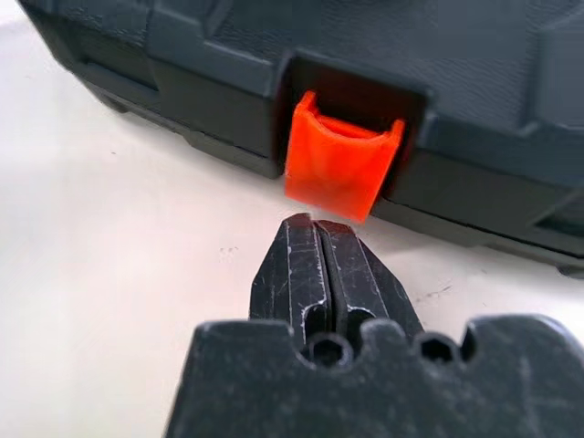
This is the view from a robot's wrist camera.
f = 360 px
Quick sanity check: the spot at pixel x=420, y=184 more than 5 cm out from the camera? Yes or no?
yes
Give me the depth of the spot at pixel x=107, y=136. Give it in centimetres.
15.3 cm
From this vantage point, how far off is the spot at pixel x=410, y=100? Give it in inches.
3.3 in
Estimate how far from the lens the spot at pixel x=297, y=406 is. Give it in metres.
0.039 m
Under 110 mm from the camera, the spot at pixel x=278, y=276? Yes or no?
yes
